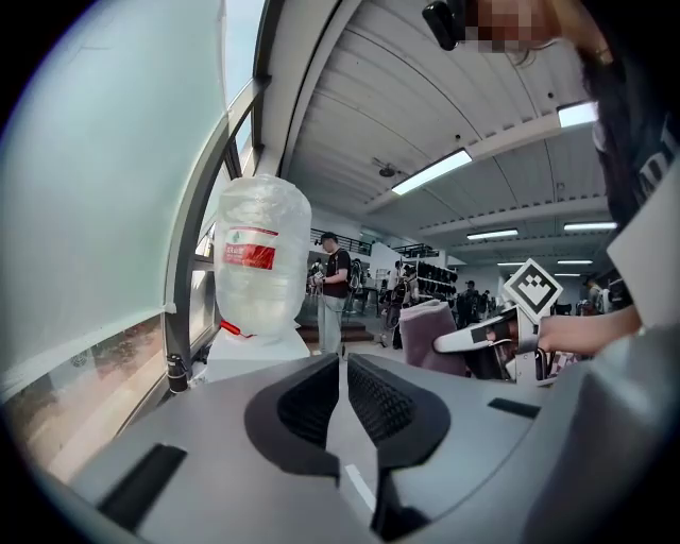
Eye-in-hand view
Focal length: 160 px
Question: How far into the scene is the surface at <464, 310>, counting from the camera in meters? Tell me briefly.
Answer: Roughly 2.91 meters from the viewpoint.

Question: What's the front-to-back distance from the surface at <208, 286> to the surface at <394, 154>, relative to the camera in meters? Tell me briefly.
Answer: 0.50 meters farther.

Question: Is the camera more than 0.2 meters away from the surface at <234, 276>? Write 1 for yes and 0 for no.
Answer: 1

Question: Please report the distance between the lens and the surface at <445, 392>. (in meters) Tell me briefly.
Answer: About 0.05 meters from the camera.

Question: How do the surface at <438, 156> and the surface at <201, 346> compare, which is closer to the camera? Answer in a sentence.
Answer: The surface at <201, 346> is in front.

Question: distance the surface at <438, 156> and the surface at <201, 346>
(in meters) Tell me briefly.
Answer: Roughly 3.22 meters in a straight line.

